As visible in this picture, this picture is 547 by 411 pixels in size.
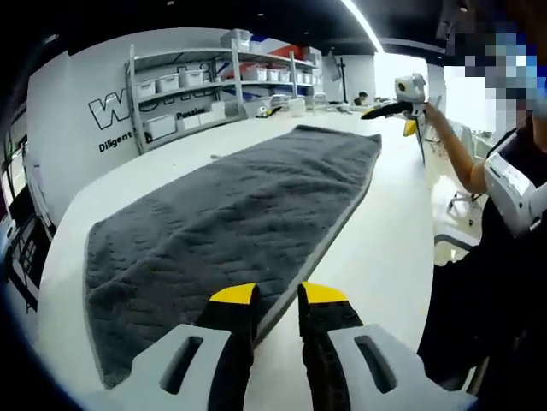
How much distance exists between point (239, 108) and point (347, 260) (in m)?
2.685

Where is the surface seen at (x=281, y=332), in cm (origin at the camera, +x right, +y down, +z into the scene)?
(0.3, 8.5, 10.0)

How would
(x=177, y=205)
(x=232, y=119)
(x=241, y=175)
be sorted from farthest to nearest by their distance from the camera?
(x=232, y=119), (x=241, y=175), (x=177, y=205)

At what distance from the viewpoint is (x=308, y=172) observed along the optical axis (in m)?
0.296

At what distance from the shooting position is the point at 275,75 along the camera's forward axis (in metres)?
2.749

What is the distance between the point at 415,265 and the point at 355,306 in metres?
0.077

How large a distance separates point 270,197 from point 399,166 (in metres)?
0.295

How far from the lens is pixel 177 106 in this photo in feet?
7.037

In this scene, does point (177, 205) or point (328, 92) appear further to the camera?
point (328, 92)

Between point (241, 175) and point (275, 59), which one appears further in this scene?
point (275, 59)

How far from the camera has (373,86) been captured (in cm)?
418.8

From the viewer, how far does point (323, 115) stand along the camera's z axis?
1207 mm

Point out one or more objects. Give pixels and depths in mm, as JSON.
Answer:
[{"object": "white desk", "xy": [385, 248], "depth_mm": 152}]

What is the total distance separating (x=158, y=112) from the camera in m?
1.944

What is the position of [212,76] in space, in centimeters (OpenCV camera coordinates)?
(-109.7, -217.5, 235.6)

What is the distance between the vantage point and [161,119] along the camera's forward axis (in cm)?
172.9

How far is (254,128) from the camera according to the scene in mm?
816

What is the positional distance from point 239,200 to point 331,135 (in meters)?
0.432
